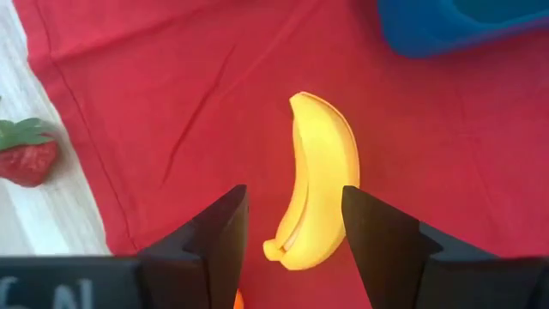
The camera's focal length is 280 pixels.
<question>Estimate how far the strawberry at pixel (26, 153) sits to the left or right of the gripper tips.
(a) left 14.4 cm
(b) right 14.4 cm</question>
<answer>(a)</answer>
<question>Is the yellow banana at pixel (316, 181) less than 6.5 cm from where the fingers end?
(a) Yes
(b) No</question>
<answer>(a)</answer>
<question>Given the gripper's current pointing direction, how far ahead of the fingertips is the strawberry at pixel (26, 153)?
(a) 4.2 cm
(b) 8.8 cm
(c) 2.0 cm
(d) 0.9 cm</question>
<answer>(a)</answer>
